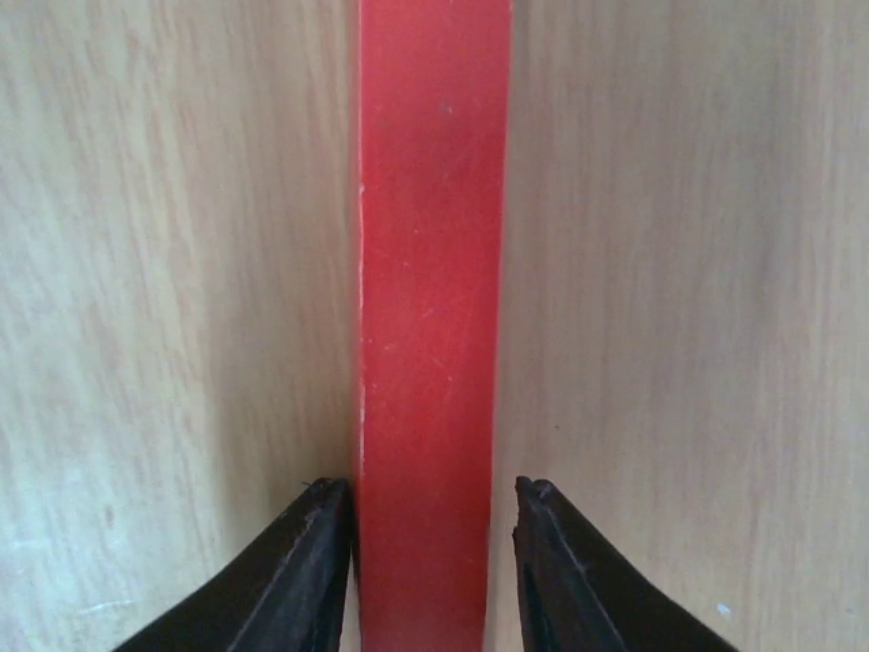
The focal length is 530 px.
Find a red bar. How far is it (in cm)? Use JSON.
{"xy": [432, 55], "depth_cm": 7.3}
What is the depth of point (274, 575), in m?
0.062
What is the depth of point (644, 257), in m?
0.104
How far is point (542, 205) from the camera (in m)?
0.097
